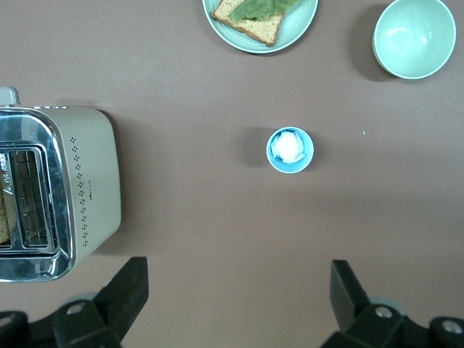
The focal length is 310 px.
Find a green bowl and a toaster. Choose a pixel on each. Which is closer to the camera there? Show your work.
Green bowl: pixel (414, 37), depth ≈ 55.4 cm
Toaster: pixel (59, 181), depth ≈ 42.6 cm
Compare the depths: 42.6 < 55.4
Closer to the camera: toaster
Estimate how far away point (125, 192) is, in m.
0.610
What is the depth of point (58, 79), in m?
0.575
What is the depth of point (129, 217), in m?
0.619
